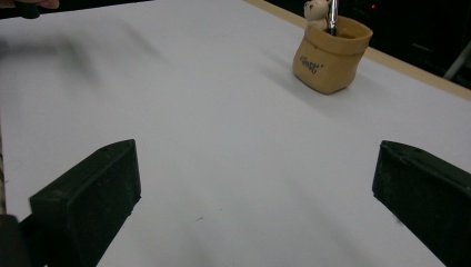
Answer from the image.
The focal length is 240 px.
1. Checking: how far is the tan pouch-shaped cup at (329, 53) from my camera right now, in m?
0.287
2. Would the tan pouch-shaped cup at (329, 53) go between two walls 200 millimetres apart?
Yep
